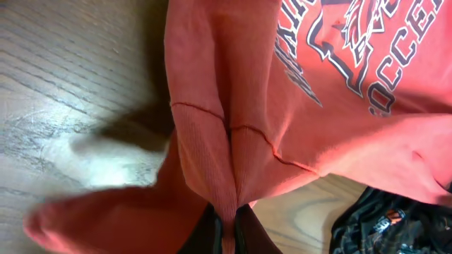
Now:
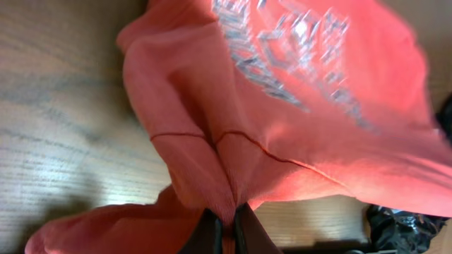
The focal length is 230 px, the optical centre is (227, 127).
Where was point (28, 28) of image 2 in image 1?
[23, 60]
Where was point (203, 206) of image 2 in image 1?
on the gripper
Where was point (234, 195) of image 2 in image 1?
on the gripper
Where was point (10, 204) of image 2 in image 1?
out of view
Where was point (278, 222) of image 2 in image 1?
out of view
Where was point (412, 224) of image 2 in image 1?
out of view
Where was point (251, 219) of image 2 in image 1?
on the gripper
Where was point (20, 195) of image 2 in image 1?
out of view
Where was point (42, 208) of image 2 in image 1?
out of view
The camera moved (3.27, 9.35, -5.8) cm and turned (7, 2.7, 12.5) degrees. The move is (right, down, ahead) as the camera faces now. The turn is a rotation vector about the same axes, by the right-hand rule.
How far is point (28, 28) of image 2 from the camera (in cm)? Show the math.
In image 1: (23, 60)
Lens distortion: small
With the camera's turn undone = (23, 60) rotated by (-7, -2.7, -12.5) degrees = (-1, 135)
Shift in y = 135 - 28 = 107 px
Pixels from centre = 135 - 127 = 8 px
Depth = (focal length * move down - pixels from centre * move ahead) / shift = (230 * 9.35 - 8 * (-5.8)) / 107 = (2150.5 - (-46.4)) / 107 = 2196.9 / 107 = 20.5 cm
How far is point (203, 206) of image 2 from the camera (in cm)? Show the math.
In image 1: it moves with the camera, so can't triangulate
Depth by eye ~ 9.2 cm
